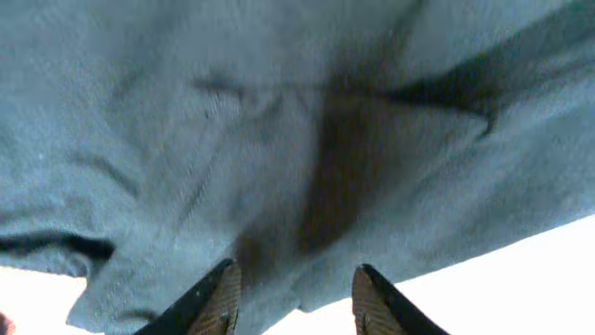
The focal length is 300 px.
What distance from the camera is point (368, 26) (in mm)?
84

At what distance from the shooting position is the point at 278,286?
0.129 m

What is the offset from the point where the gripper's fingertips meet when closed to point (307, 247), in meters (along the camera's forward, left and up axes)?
(0.023, -0.004, 0.003)

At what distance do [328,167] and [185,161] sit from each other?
51mm

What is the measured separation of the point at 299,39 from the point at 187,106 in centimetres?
4.3

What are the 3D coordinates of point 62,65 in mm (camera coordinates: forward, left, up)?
(99, 78, 34)

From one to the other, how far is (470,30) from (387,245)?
7.6 centimetres

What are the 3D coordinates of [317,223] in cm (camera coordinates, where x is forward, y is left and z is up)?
(11.3, -0.7, -2.1)

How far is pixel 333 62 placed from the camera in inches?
3.50

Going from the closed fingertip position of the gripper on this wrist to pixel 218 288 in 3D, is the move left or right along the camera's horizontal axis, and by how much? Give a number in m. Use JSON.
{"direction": "left", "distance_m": 0.019}

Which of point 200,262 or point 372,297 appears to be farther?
point 200,262

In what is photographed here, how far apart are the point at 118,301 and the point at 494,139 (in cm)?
16.4

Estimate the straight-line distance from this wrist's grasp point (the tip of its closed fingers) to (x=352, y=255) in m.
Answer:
0.033

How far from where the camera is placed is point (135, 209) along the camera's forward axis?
0.129 metres

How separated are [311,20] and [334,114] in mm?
29

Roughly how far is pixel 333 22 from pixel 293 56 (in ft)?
0.047

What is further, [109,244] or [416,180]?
[109,244]

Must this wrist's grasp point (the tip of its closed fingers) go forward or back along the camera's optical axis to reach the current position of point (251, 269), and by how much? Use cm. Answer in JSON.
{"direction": "forward", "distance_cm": 3.0}

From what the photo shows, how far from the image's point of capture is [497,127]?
87 millimetres

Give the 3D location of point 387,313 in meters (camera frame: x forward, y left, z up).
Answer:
(0.064, -0.019, -0.031)

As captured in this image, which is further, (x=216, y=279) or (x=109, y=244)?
(x=109, y=244)

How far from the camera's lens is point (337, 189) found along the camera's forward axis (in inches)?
4.19

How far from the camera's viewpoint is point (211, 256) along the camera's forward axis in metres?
0.127

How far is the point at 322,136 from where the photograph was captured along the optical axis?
101mm

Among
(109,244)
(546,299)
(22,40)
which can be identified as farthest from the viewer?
(109,244)

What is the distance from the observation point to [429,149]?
9.3 centimetres

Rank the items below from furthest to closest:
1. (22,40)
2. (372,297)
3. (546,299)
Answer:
(546,299) → (22,40) → (372,297)
